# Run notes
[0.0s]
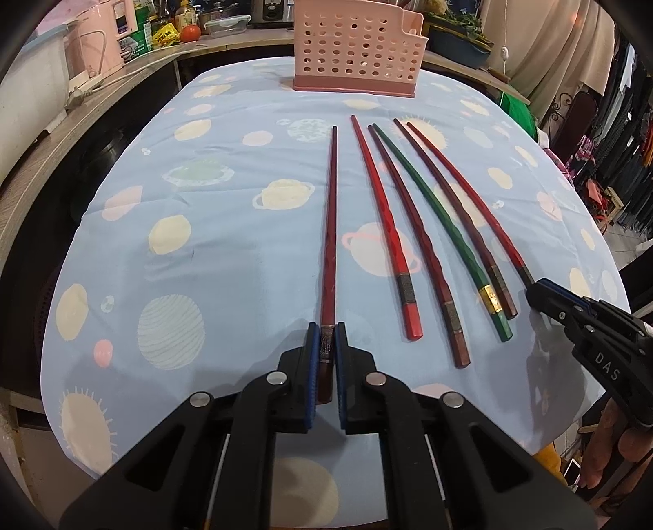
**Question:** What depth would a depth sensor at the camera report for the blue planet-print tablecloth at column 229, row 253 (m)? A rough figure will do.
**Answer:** 0.15

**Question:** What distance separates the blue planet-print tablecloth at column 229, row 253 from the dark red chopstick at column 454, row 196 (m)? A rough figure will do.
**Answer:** 0.18

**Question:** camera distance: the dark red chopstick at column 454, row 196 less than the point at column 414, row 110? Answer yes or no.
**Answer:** Yes.

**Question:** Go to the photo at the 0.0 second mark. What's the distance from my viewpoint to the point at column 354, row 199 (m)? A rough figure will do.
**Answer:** 0.18

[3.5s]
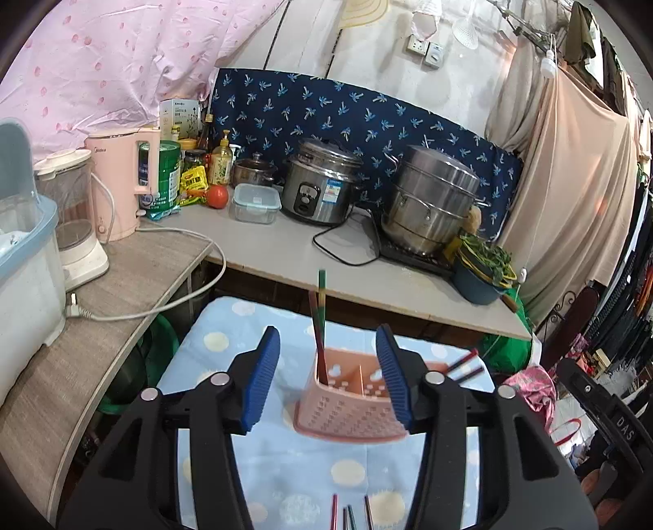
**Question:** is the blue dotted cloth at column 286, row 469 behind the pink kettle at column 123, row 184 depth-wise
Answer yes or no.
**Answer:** No.

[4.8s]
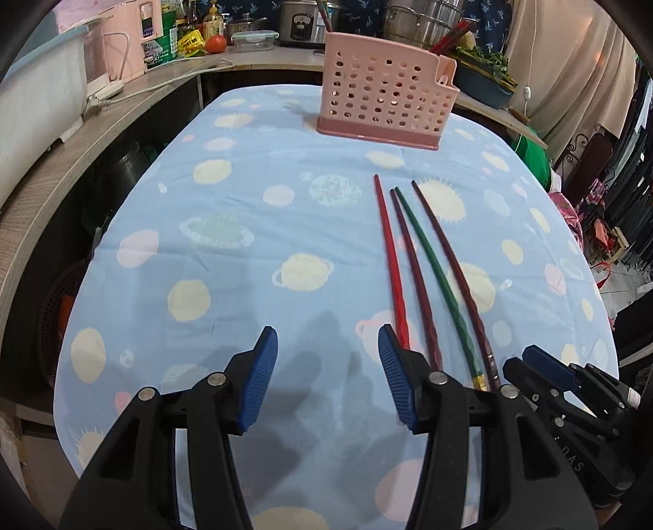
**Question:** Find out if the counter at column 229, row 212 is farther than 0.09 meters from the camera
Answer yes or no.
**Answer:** Yes.

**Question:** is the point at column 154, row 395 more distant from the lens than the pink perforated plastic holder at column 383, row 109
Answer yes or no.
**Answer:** No.

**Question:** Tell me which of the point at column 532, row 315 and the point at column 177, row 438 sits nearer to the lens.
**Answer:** point at column 177, row 438

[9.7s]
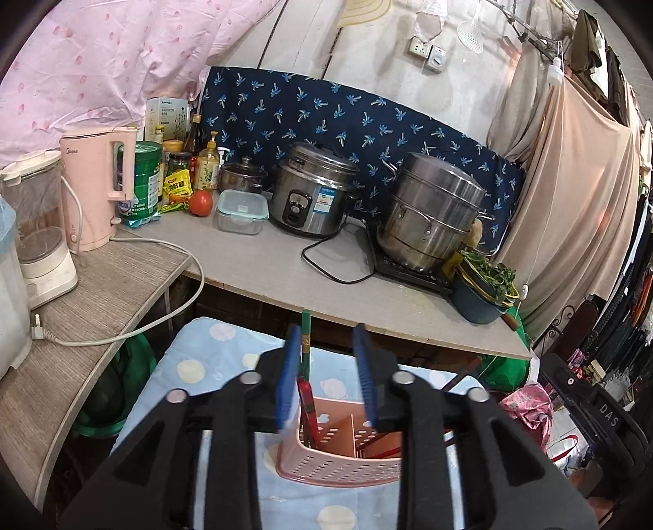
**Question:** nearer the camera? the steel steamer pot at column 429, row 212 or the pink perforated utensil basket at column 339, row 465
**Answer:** pink perforated utensil basket

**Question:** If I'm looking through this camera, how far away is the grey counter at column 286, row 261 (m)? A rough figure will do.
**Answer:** 0.62

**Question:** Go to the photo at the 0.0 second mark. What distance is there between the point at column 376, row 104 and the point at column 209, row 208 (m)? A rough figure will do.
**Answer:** 0.25

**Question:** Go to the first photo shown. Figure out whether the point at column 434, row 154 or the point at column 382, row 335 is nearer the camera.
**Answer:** point at column 382, row 335

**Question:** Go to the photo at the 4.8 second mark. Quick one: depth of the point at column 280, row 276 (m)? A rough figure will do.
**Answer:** 0.18

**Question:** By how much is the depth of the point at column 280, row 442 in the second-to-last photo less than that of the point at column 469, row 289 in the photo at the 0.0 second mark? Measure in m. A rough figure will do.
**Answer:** 0.03

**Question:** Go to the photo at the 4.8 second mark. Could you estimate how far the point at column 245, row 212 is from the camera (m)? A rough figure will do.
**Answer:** 0.21

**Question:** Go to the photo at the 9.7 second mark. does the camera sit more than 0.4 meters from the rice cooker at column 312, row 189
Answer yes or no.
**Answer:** Yes.

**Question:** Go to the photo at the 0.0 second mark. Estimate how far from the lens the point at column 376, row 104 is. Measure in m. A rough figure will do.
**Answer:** 0.27

